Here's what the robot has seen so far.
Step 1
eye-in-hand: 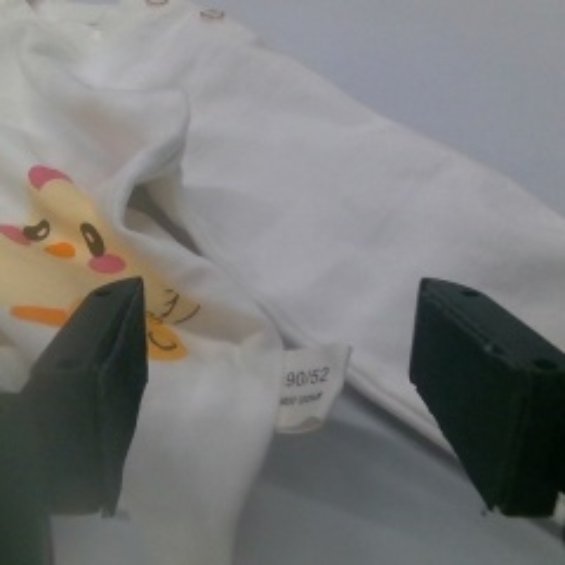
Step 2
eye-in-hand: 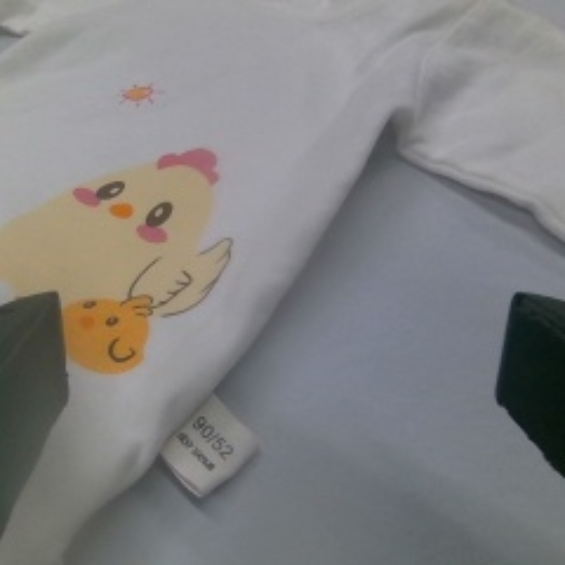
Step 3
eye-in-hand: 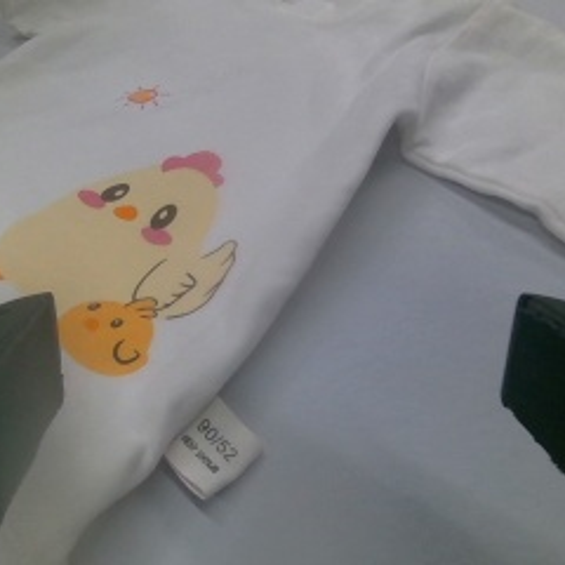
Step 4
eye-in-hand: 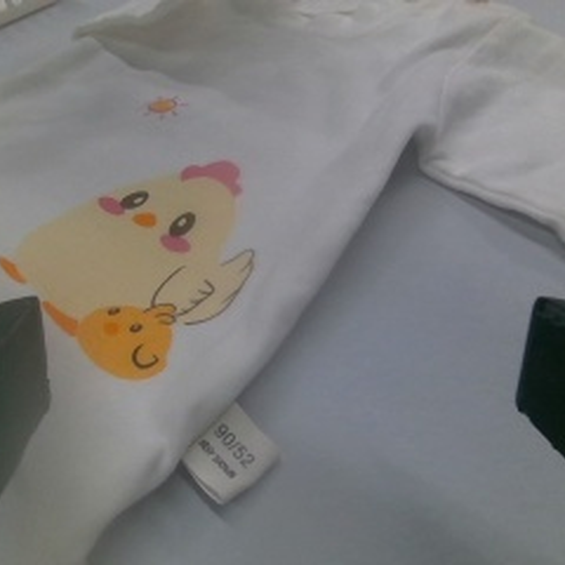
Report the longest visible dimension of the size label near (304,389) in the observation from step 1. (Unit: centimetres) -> 2.2 cm.
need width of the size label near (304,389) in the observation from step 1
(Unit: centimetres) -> 1.4 cm.
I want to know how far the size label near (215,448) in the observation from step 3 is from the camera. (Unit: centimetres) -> 14.5 cm.
